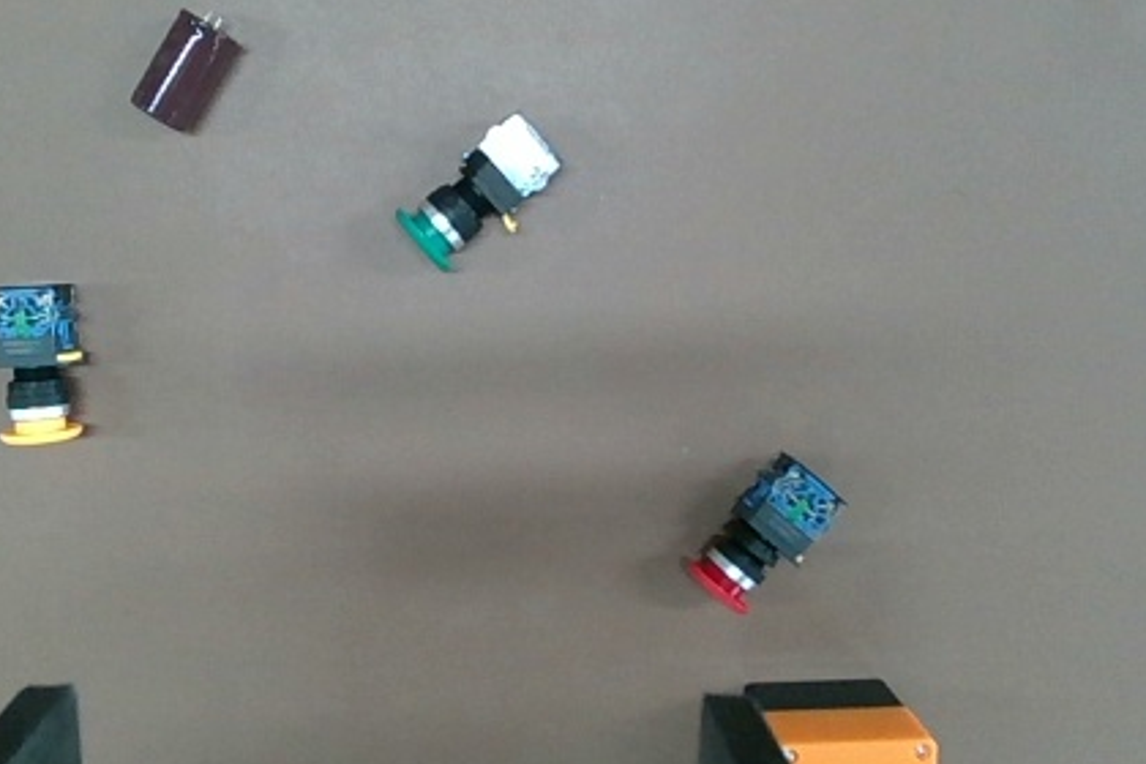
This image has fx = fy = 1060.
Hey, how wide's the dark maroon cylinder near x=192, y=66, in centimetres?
Close to 3.1 cm.
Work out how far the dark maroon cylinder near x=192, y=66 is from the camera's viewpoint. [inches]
Roughly 19.5 in from the viewpoint.
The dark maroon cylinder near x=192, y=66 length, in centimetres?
It's 5.5 cm long.
